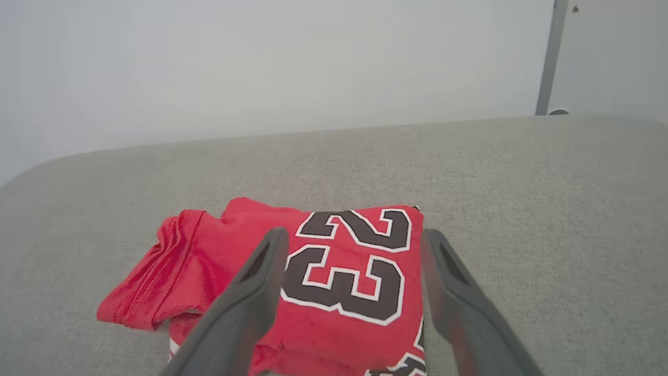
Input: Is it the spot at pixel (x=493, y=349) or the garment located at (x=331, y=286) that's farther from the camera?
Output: garment located at (x=331, y=286)
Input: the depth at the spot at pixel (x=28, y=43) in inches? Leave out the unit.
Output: 25.2
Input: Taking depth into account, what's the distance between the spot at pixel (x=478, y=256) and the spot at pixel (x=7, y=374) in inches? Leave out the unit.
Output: 15.7
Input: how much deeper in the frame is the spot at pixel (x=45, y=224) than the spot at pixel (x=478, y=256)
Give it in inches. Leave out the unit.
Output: 7.0
